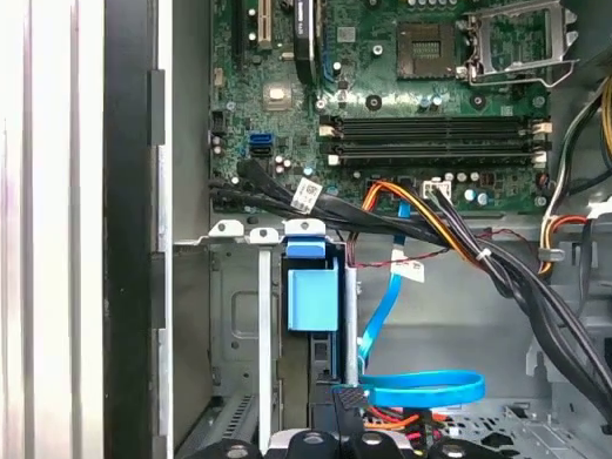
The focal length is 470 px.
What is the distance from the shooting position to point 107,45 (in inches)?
7.42

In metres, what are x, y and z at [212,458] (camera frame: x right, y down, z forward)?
(-0.022, 0.053, 0.108)

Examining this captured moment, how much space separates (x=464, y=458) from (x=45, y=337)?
35.8cm

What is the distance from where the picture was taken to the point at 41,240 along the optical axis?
0.370m

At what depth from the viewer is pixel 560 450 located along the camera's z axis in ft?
0.922

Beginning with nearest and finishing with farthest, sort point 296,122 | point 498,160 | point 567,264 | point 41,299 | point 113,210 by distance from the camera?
point 113,210 < point 567,264 < point 498,160 < point 296,122 < point 41,299

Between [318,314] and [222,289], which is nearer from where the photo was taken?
[318,314]

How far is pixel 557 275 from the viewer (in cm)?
30.5

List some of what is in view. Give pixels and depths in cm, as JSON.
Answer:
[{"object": "disk", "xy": [314, 295], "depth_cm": 19.9}]

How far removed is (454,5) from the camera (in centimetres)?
33.6

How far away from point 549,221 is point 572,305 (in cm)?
6.4

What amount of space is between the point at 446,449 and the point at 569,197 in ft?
0.938

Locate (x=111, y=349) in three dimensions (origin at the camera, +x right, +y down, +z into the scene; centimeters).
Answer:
(-7.8, 4.8, 18.6)

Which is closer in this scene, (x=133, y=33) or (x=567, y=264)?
(x=133, y=33)

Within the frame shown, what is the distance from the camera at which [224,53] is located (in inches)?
13.58

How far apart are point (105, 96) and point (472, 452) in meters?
0.180

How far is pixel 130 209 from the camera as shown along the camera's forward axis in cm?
18.7

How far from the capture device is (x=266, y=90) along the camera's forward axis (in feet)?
1.124
